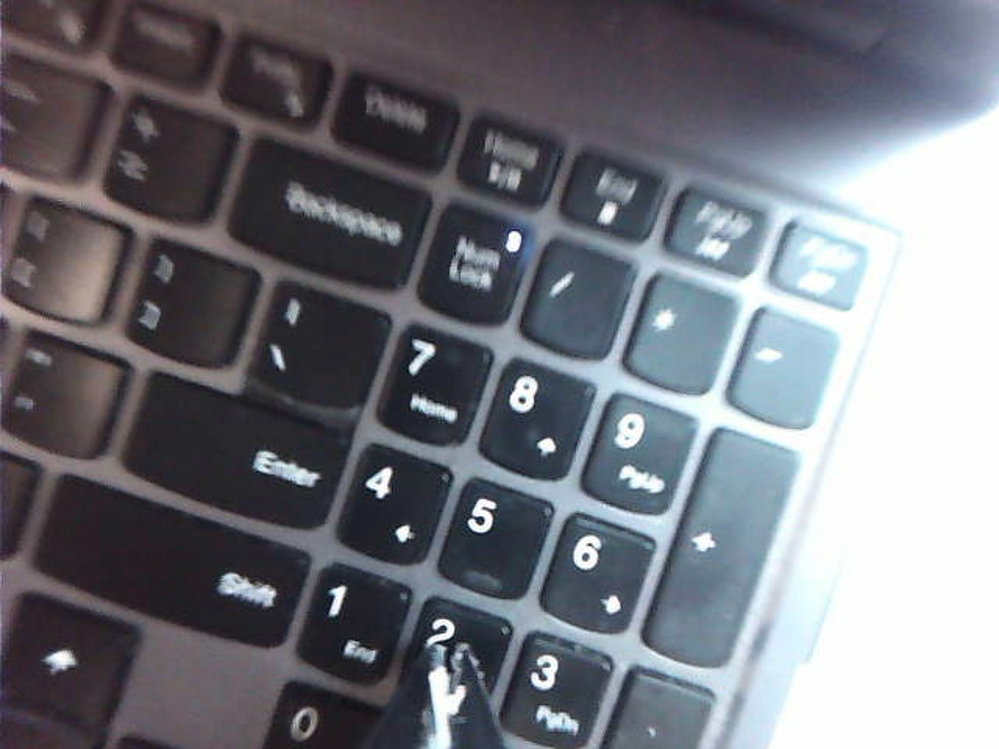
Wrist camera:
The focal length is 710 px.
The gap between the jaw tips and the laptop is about 4 centimetres.
